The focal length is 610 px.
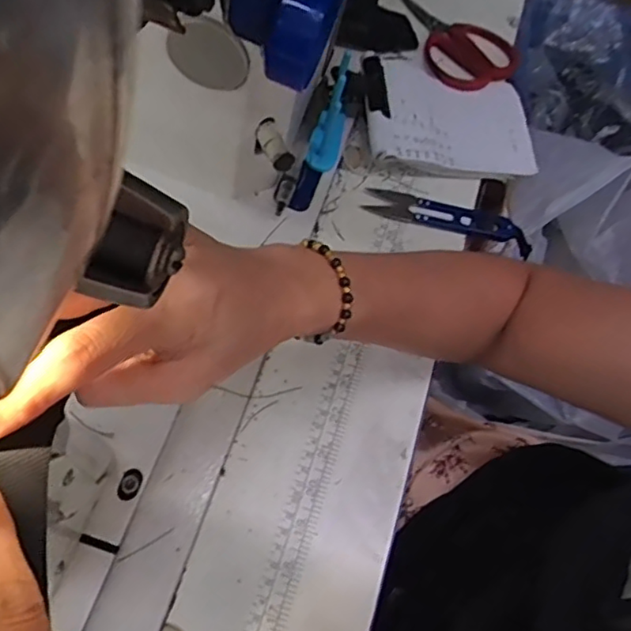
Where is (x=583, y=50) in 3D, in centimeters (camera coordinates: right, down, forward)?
(43.7, -43.3, 100.3)

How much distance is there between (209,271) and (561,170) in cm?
55.7

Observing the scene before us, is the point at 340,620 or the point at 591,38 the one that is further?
the point at 591,38

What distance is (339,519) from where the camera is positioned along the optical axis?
1.256 ft

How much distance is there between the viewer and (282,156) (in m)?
0.394

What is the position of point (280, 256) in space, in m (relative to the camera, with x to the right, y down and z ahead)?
(-0.016, -0.027, 0.277)

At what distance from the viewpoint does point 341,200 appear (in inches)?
19.40

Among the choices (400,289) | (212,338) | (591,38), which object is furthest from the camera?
(591,38)

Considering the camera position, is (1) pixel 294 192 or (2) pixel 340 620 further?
(1) pixel 294 192

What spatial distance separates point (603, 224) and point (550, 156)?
10.2 cm

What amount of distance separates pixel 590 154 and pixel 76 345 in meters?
0.662

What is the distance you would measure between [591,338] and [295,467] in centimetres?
19.4

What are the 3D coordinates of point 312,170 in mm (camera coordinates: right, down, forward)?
(-2, -117, 497)

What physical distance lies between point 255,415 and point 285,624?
0.415 feet

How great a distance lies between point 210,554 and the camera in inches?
14.52

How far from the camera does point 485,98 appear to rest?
1.832 feet

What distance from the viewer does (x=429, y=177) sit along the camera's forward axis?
502 millimetres

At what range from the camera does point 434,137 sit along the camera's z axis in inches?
19.86

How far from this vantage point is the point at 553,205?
2.207 ft

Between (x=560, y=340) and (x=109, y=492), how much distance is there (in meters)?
0.273

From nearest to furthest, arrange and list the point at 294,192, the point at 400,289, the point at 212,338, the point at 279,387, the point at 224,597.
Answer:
the point at 212,338
the point at 400,289
the point at 224,597
the point at 279,387
the point at 294,192

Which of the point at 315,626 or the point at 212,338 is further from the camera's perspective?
the point at 315,626

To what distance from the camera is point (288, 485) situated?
0.391m
